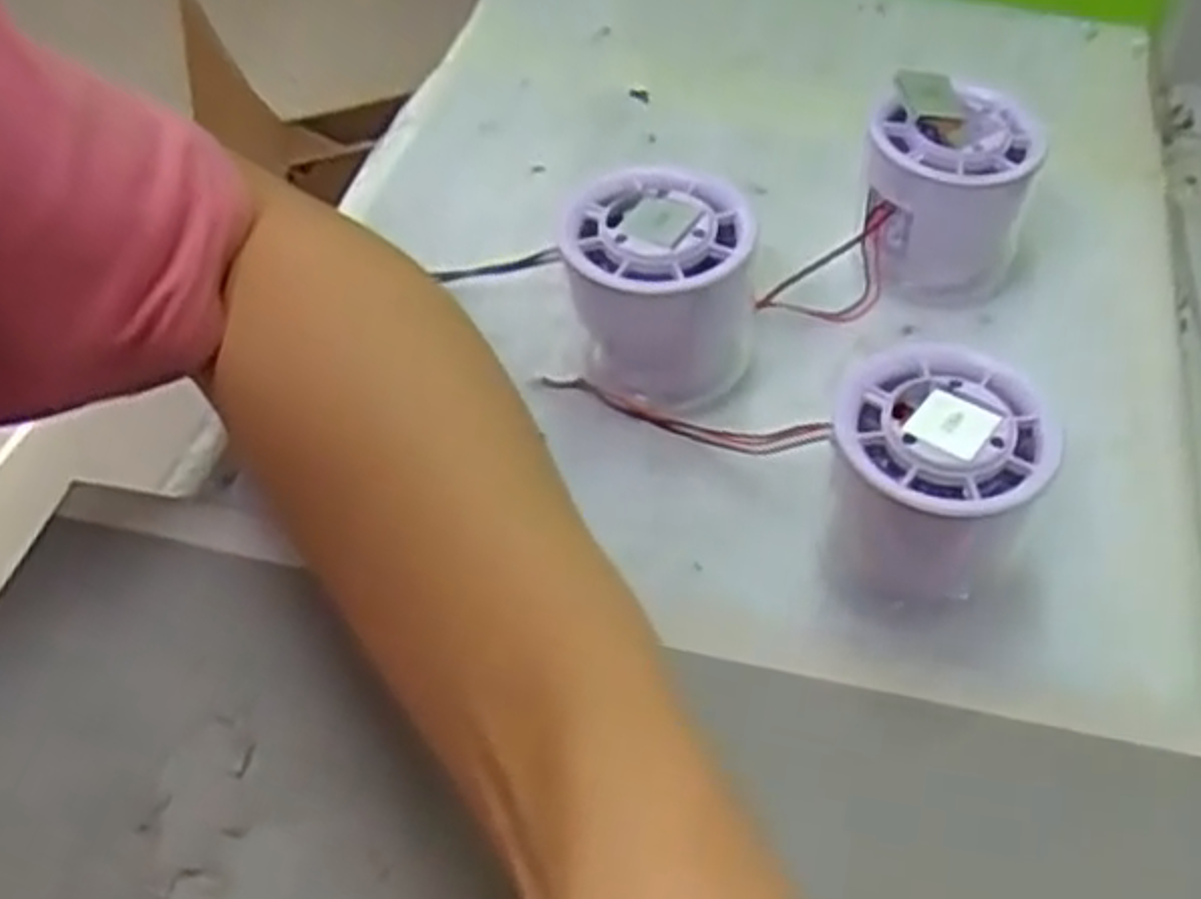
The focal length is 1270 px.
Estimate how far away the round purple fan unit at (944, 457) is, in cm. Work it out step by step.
Edges: (944, 344), (944, 600)
True span ≈ 6.8 cm
Span in the image = 600 − 344 = 256 px
Distance = focal length × true span ÷ span in the image = 1270 × 6.8 ÷ 256 = 33.7 cm
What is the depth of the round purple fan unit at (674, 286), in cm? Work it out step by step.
Edges: (657, 165), (659, 411)
True span ≈ 7.5 cm
Span in the image = √((659 − 657)² + (411 − 165)²) = 246 px
Distance = focal length × true span ÷ span in the image = 1270 × 7.5 ÷ 246 = 38.7 cm
